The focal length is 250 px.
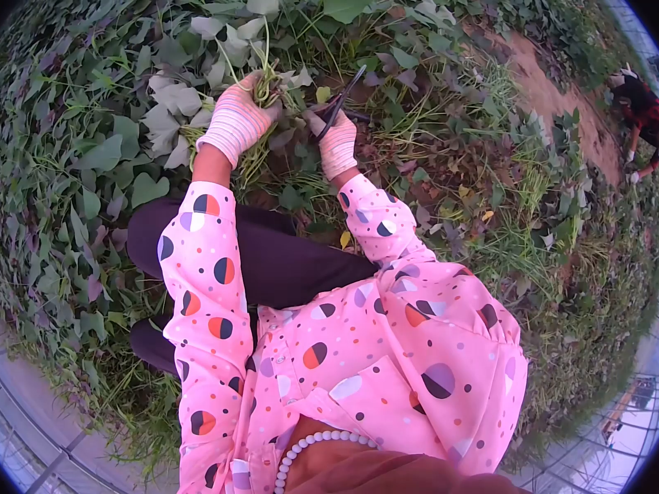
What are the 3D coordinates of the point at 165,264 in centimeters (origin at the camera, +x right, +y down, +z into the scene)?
(-19.4, 2.1, 25.5)

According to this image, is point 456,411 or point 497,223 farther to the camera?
point 497,223

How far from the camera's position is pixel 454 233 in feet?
2.038

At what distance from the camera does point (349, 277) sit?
44.9 centimetres

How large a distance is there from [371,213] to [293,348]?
0.254 metres

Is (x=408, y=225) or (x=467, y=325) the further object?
(x=408, y=225)

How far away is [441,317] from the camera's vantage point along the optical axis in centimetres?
19.6

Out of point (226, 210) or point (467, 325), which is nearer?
point (467, 325)

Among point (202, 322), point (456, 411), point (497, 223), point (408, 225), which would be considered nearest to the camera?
point (456, 411)

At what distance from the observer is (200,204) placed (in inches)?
10.00

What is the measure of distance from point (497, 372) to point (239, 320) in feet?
0.911

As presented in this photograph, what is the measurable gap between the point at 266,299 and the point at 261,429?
0.298 meters

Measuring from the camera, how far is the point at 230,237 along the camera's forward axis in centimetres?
28.4

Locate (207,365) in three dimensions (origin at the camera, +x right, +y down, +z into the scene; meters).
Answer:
(-0.133, 0.132, 0.234)

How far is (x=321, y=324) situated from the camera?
0.938 ft

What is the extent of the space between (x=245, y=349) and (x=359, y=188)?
1.004 ft

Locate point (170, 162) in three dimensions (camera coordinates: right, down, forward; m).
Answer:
(-0.332, -0.178, 0.432)

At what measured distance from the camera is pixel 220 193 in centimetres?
26.7

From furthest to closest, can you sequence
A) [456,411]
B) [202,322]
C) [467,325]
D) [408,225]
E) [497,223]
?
[497,223] → [408,225] → [202,322] → [467,325] → [456,411]

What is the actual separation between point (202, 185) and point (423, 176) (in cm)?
56.2

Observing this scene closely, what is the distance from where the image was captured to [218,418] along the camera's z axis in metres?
0.202

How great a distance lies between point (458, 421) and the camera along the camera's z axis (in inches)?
4.87

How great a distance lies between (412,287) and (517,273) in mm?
872
